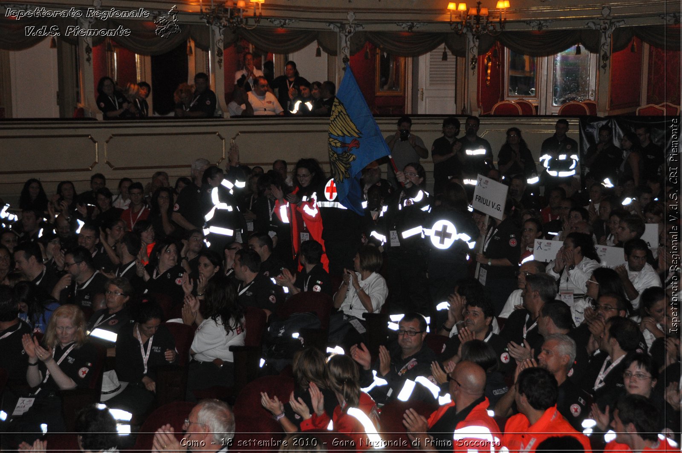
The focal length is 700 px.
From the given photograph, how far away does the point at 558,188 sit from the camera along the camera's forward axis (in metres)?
9.15

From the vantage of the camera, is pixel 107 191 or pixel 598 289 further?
pixel 107 191

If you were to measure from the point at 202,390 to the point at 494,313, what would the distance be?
2.31 m

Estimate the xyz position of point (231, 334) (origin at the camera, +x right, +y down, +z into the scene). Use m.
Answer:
(-0.86, 0.85, 5.49)

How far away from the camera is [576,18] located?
14203mm

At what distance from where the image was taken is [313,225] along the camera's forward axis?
7.56 metres

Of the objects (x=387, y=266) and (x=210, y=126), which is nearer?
(x=387, y=266)

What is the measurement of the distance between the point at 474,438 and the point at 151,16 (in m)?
11.2

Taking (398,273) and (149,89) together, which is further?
(149,89)

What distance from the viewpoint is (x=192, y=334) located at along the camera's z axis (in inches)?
221

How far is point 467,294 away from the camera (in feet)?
17.0

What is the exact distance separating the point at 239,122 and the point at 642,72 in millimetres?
11341

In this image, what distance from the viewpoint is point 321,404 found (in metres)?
4.14

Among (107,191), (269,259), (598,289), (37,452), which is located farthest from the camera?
(107,191)

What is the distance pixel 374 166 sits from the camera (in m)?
9.80

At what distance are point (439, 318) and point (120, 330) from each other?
3.37 meters

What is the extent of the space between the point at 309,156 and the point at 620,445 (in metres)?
10.9

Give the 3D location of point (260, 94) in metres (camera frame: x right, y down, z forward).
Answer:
(-1.60, -2.62, 13.93)

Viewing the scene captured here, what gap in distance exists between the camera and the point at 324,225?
7.47m

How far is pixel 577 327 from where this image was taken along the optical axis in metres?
5.20

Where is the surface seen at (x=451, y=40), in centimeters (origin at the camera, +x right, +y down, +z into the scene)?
(235, -395, 1487)

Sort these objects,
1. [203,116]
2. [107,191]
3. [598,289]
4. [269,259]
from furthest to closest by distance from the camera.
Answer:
[203,116] > [107,191] > [269,259] > [598,289]

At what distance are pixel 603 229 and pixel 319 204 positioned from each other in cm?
337
